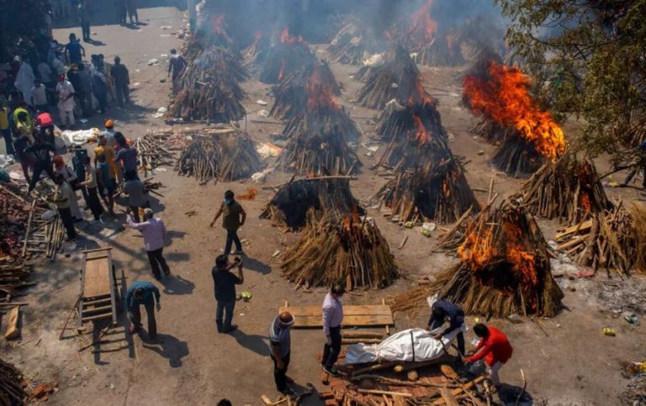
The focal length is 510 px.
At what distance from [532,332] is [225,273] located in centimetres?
566

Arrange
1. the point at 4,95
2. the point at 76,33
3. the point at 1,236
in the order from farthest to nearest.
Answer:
the point at 76,33, the point at 4,95, the point at 1,236

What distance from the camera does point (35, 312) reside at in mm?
9398

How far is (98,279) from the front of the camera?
30.7 feet

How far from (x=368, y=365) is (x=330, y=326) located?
103 centimetres

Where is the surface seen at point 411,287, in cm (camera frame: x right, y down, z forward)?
(185, 175, 1060)

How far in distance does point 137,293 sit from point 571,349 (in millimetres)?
7562

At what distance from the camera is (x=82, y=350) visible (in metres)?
8.59

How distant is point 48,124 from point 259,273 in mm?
7878

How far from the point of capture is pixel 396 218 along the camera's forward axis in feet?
42.2

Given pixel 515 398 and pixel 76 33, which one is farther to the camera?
pixel 76 33

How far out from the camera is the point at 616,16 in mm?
10758

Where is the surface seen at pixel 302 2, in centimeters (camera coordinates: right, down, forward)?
(-125, -1219, 3088)

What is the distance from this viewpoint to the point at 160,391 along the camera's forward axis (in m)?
8.00

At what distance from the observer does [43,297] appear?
32.0ft

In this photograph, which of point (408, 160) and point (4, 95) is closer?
point (408, 160)

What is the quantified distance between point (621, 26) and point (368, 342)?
729cm

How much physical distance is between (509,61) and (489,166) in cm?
1002

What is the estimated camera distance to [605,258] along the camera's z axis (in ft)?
36.0

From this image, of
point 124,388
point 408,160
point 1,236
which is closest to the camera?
point 124,388

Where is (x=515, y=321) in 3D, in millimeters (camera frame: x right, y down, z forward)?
(3596, 2219, 9523)

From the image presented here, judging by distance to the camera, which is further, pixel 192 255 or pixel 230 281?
pixel 192 255

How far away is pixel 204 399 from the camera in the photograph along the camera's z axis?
7.92 meters
